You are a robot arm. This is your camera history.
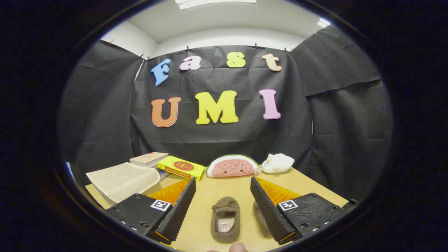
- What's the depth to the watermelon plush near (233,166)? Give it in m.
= 0.587
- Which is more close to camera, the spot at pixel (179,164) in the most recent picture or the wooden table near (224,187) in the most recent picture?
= wooden table near (224,187) in the most recent picture
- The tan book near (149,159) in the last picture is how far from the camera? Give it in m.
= 0.571
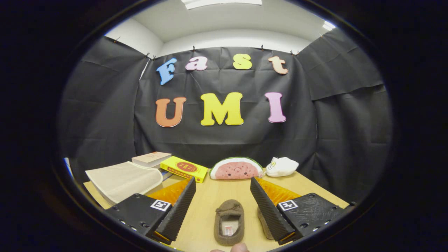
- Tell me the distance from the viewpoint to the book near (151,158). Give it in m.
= 0.589
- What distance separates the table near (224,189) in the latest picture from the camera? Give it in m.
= 0.468
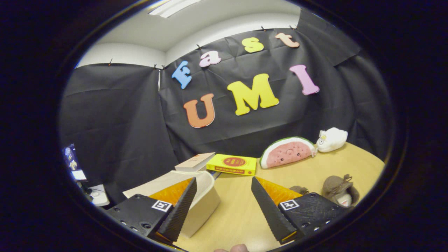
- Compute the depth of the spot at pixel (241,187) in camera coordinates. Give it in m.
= 0.408
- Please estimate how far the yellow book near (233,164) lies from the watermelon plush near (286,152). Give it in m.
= 0.290
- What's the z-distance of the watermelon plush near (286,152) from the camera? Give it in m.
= 0.494
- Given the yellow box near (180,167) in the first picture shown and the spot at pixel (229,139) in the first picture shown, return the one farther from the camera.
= spot at pixel (229,139) in the first picture shown
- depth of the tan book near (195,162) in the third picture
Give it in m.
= 0.648
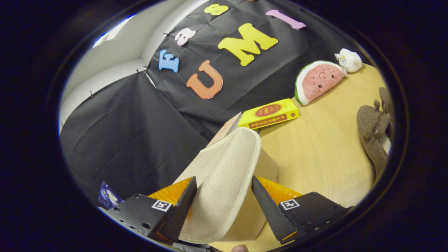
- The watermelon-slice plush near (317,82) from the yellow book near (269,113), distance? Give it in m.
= 0.276
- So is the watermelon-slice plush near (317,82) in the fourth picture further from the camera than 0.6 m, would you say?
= no
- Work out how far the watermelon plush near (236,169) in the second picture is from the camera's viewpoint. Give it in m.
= 0.573
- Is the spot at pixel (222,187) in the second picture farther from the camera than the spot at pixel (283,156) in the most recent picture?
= yes
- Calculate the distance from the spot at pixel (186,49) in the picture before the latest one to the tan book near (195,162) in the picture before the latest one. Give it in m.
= 1.503
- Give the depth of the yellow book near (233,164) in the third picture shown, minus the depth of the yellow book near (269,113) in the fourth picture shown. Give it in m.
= 0.109
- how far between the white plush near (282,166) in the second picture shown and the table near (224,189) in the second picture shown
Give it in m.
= 0.339
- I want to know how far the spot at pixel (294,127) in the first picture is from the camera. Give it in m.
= 0.894
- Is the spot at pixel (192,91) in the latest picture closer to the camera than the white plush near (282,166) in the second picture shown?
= no
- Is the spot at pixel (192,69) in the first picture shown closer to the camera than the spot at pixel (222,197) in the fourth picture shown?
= no
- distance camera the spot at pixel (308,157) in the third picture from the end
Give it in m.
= 0.821
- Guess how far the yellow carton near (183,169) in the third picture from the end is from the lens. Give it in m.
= 0.562
